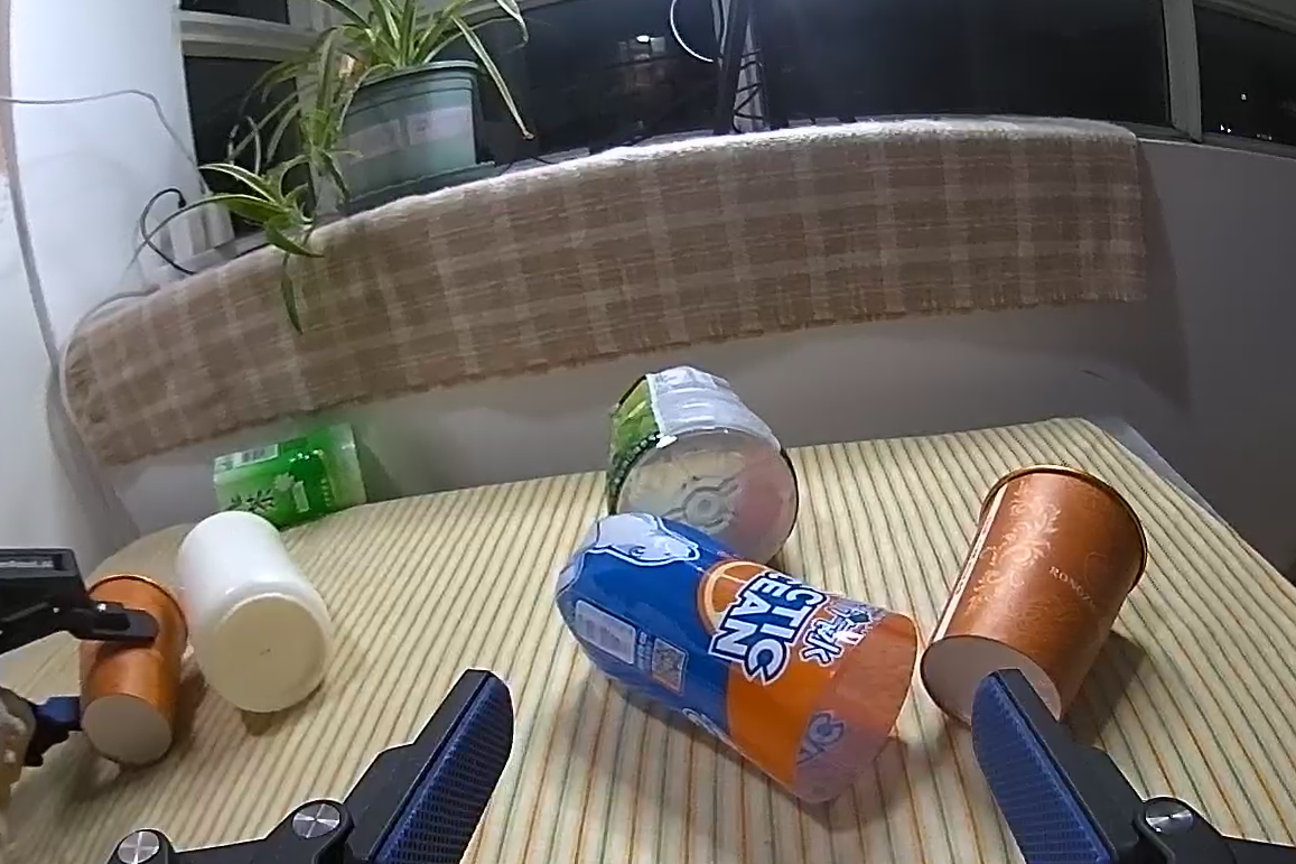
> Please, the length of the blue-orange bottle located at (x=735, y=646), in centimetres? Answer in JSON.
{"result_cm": 12.9}
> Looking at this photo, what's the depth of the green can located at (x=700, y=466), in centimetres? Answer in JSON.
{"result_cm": 28.5}
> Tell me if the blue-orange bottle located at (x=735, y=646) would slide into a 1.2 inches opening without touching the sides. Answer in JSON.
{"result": false}
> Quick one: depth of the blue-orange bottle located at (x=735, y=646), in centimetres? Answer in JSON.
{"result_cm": 20.1}
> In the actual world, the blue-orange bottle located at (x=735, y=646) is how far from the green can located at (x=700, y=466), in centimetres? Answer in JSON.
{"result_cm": 10.3}
